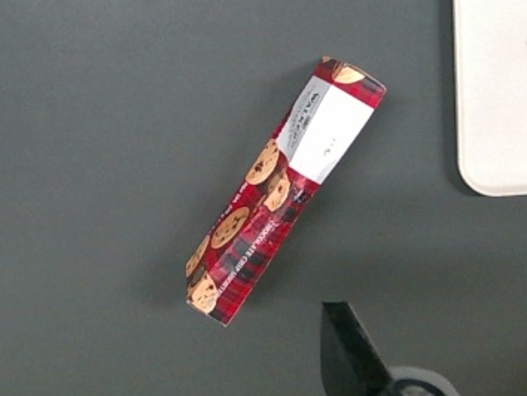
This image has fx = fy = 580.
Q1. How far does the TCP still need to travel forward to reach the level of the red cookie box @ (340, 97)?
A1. Around 293 mm.

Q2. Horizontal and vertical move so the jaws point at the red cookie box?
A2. 130 mm right and 22 mm up.

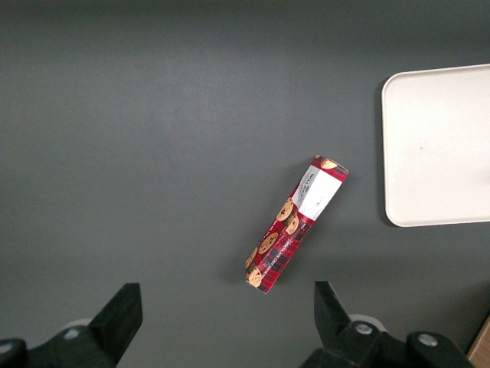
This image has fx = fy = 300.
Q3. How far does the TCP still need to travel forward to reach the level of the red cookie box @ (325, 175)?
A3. Around 293 mm.

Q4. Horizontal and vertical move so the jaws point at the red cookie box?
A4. 133 mm right and 22 mm up.

